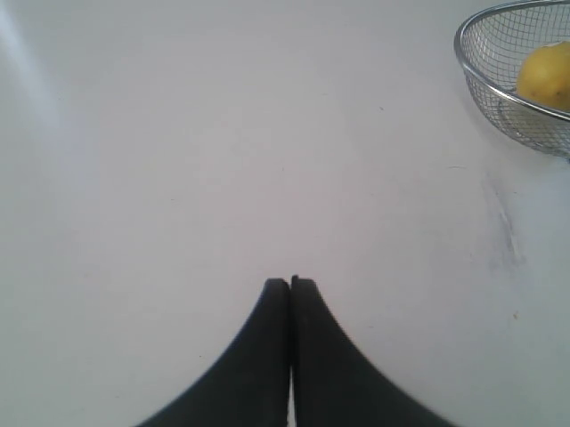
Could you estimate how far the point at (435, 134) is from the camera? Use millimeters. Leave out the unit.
387

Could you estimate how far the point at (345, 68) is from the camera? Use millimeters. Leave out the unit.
474

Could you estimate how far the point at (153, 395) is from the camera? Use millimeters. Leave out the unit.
227

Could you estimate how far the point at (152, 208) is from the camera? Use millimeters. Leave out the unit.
326

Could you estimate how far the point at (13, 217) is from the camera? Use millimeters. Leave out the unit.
321

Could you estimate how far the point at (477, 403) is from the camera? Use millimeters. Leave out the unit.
221

